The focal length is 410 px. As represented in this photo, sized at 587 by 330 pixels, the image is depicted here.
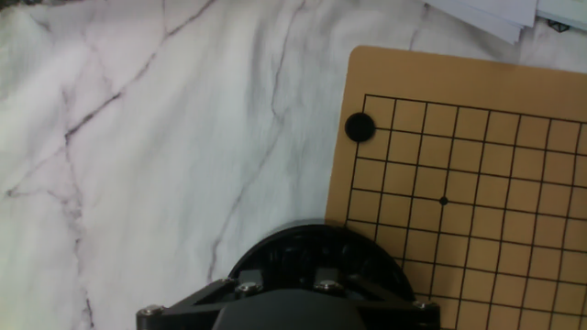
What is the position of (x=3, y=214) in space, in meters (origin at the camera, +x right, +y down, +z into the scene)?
(-0.217, 0.039, 0.307)

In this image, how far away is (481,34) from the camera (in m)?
0.30

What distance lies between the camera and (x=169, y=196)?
1.001 ft

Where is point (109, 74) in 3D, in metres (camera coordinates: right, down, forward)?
(-0.137, -0.064, 0.306)

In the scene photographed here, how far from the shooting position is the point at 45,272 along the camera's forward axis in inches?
12.06

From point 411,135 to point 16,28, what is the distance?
302 mm

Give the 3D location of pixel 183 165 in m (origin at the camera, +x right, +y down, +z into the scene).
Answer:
(-0.083, 0.003, 0.305)

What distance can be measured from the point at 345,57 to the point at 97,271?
24.0 cm

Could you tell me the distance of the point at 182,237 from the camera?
12.00 inches

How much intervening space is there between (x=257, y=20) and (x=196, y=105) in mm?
77

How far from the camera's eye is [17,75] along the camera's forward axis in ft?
1.01

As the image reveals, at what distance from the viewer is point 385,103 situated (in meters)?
0.30

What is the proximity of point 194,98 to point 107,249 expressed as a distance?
0.421 ft

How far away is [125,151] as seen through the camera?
30.6 centimetres

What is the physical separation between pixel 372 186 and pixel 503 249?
4.11 inches

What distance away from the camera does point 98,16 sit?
0.31 meters

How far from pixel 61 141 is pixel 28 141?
2.5 cm

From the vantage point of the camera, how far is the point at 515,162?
0.30 m
